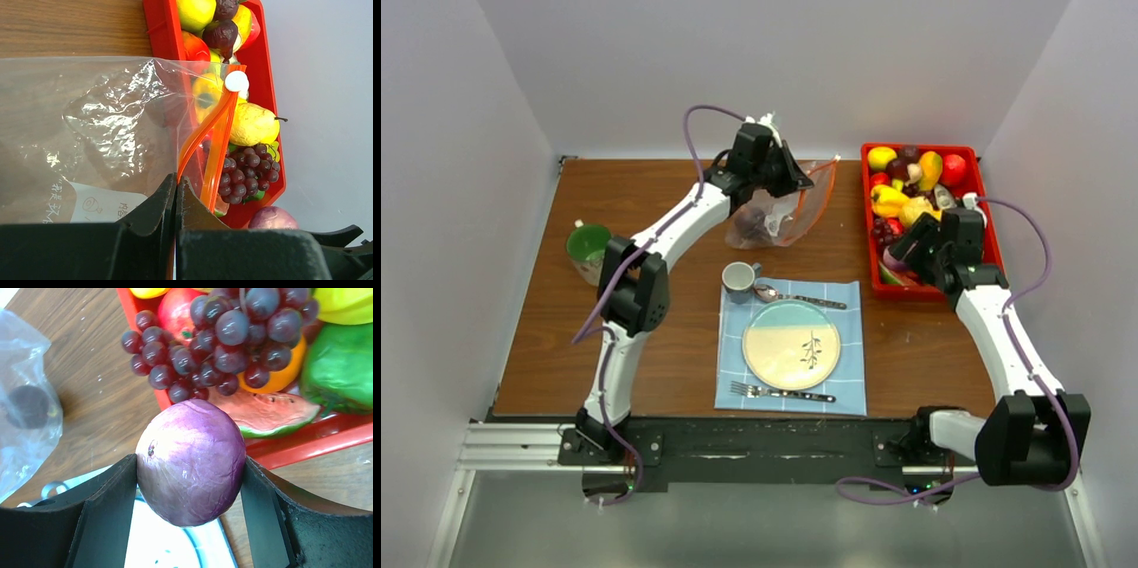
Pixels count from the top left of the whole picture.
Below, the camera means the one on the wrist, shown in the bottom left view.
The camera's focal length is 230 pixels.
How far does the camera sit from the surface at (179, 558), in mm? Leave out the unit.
333
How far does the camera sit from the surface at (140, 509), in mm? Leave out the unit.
354
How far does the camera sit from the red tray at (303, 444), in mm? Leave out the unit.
185
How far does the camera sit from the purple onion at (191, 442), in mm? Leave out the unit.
120
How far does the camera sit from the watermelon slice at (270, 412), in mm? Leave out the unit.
236
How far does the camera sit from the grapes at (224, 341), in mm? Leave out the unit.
148
